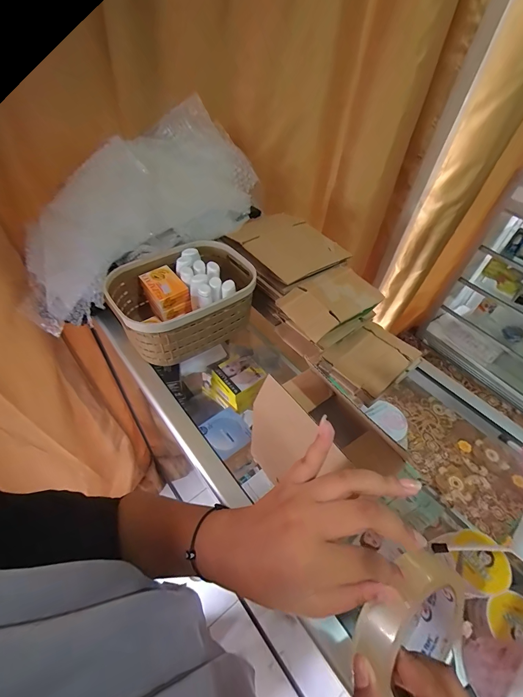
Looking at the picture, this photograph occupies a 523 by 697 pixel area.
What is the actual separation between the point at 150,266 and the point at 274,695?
1.287 m

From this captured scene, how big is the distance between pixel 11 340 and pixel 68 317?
0.663ft

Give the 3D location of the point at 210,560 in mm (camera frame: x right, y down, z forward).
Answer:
(-39, 164, 249)

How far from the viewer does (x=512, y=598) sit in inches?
18.18

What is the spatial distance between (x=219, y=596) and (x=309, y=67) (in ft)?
4.776

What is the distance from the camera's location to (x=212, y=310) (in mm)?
453

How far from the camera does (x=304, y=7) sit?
0.558 metres

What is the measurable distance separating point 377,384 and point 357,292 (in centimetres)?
14.3

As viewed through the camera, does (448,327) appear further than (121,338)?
Yes

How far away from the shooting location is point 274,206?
0.905 m

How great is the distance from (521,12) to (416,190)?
1.464 feet

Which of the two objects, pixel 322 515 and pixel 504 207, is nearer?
pixel 322 515

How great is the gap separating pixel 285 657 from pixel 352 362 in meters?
1.098

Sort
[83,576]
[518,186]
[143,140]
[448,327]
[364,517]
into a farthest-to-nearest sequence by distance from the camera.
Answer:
[448,327]
[518,186]
[143,140]
[83,576]
[364,517]

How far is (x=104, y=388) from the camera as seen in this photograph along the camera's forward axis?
927mm

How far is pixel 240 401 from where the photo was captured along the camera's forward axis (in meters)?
0.654

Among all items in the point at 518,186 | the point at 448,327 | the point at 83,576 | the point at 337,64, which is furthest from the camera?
the point at 448,327

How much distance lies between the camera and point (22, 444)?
2.393ft

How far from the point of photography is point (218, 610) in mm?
1056

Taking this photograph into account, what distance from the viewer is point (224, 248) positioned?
0.543 m

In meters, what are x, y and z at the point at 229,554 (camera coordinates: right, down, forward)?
(-0.023, 0.150, 0.234)

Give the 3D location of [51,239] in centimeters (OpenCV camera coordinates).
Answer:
(-33.8, -17.6, 52.0)
